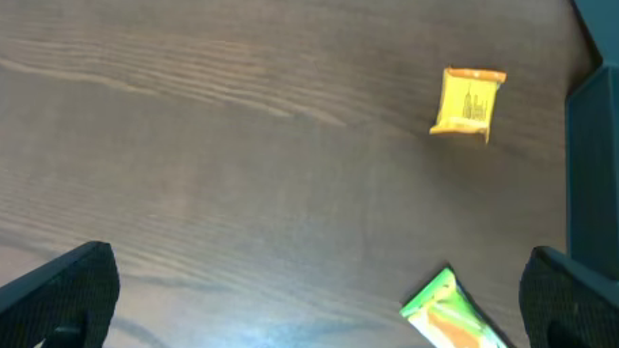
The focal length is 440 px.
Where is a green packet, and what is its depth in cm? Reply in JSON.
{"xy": [440, 310], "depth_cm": 37.7}
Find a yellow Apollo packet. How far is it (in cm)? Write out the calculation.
Position in the image: (470, 84)
Edge pixels: (461, 132), (476, 70)
Apparent size = √((476 - 461)² + (132 - 70)²) = 64 px
Actual size ≈ 6.8 cm
Depth = focal length · actual size / apparent size = 440 · 6.8 / 64 = 46.8 cm
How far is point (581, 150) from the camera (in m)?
0.410
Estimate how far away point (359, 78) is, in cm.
48.9
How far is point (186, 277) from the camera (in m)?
0.425
